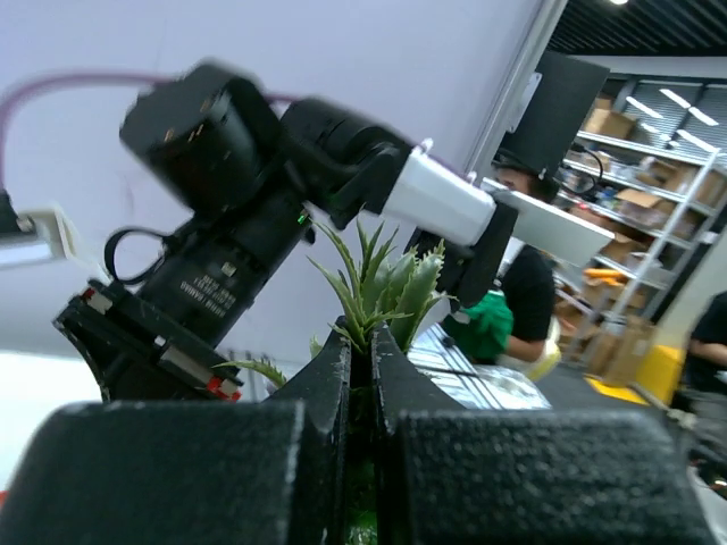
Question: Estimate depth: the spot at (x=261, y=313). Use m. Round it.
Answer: 0.75m

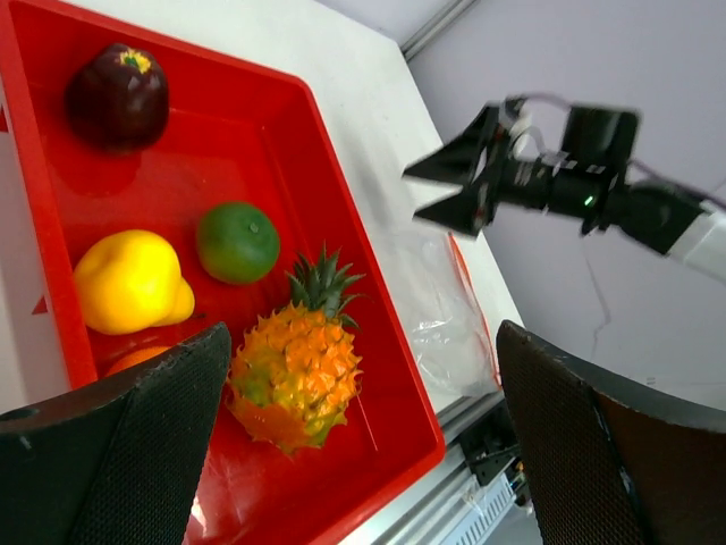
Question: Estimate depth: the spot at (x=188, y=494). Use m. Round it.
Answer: 0.11m

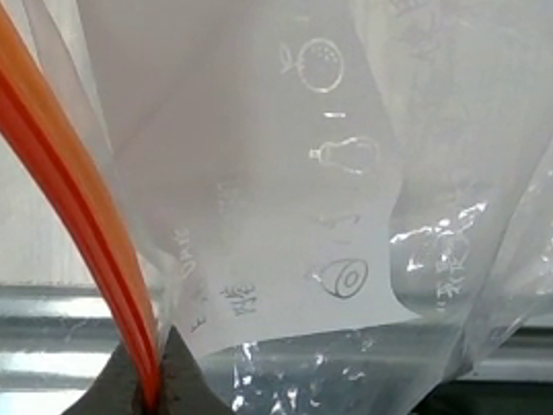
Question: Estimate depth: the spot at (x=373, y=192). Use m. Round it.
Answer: 0.31m

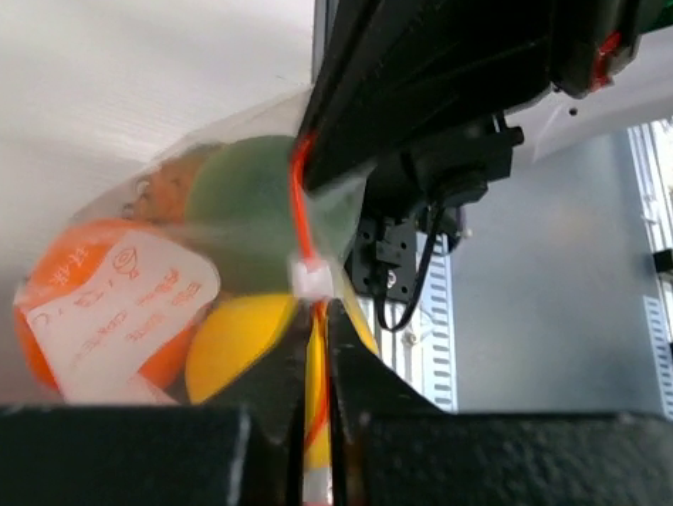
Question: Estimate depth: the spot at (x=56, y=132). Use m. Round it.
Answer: 0.36m

